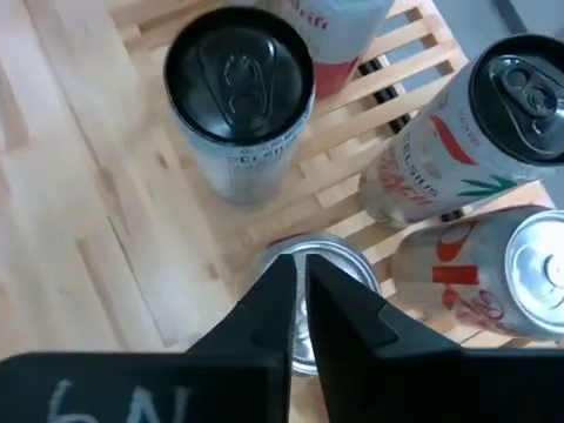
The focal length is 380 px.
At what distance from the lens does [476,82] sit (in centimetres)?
14.7

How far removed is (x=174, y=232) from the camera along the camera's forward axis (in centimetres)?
43.9

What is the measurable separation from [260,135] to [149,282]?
0.345 meters

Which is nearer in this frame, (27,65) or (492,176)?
(492,176)

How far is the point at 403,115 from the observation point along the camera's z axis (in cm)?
31.1

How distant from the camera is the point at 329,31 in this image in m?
0.211

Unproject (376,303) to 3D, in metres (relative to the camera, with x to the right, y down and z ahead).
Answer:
(0.018, 0.018, 0.075)

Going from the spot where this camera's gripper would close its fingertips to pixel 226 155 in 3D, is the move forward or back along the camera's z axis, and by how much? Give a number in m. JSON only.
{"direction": "forward", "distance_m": 0.027}

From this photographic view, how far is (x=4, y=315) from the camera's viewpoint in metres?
0.407

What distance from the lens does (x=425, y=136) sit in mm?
178

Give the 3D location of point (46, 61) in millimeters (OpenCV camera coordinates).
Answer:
(-291, -185, 456)

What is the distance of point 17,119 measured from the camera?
441 mm

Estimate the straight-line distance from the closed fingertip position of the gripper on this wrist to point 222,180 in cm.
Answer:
8.2

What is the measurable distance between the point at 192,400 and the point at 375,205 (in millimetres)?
241

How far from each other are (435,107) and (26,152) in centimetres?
45.6

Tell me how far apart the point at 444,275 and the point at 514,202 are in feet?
0.482

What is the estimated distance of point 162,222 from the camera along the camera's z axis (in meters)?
0.440

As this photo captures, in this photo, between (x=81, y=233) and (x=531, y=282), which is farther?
(x=81, y=233)

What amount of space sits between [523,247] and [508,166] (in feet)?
0.145

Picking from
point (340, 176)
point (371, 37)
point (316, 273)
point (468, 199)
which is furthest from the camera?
point (340, 176)

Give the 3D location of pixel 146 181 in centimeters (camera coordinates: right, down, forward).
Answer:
(-16.0, -3.5, 44.5)

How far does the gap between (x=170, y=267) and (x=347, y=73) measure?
0.289 meters

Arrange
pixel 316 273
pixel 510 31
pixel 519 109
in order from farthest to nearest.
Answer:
1. pixel 510 31
2. pixel 519 109
3. pixel 316 273

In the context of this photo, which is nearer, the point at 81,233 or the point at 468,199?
the point at 468,199

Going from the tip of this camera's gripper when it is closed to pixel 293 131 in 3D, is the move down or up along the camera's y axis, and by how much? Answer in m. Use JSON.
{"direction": "up", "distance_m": 0.046}

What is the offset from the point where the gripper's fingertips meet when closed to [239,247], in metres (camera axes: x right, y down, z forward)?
(-0.039, 0.009, 0.169)

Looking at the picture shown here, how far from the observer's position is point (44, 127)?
44.3 centimetres
